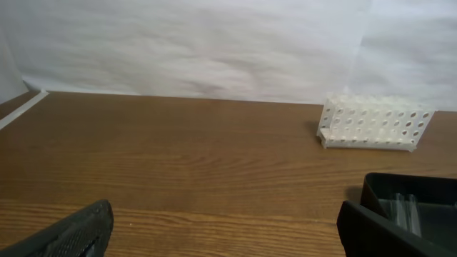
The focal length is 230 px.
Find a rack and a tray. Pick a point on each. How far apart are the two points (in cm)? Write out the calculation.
Rack: pixel (375, 122), depth ≈ 43.5 cm
Tray: pixel (437, 223), depth ≈ 30.5 cm
Offset across the image ≈ 13.8 cm
Depth offset = 43.5 − 30.5 = 13.0 cm
Distance = √(offset across the image² + depth offset²) = √(13.8² + 13.0²) = 19.0 cm
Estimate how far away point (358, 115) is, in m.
0.429
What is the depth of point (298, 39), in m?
0.556
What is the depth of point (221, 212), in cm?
31.2
